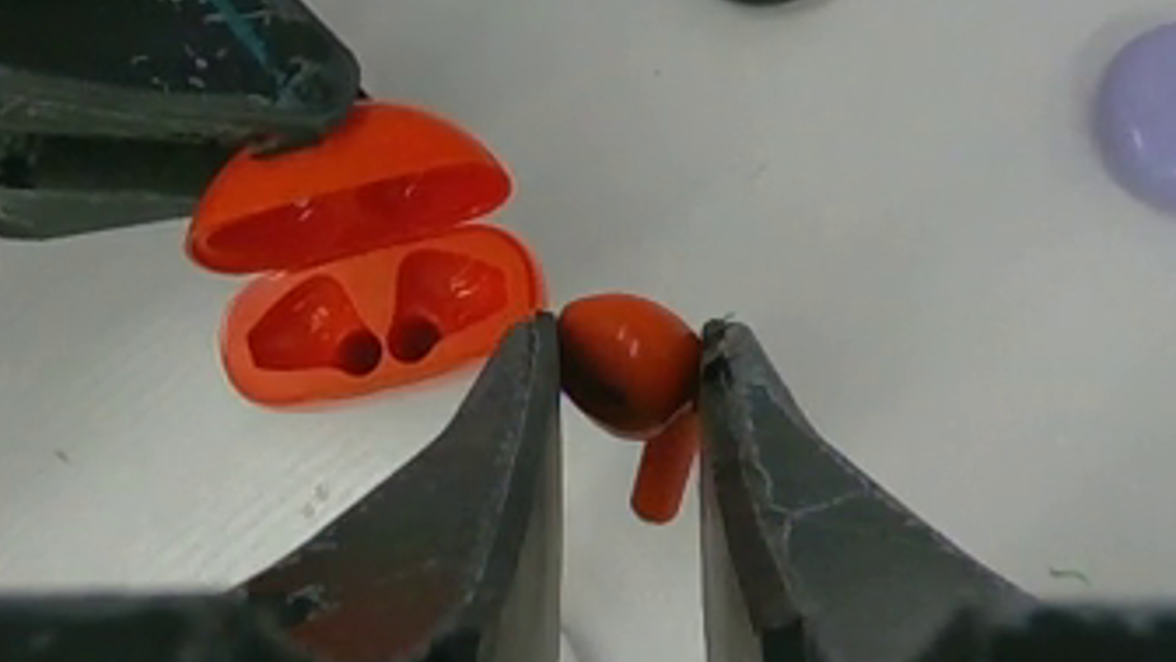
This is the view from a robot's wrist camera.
1. Determine whether the red charging case seen at [393, 292] must move left or right to become horizontally centred in the image.
right
2. width of the red charging case seen at [393, 292] less than 2 centimeters? Yes or no?
no
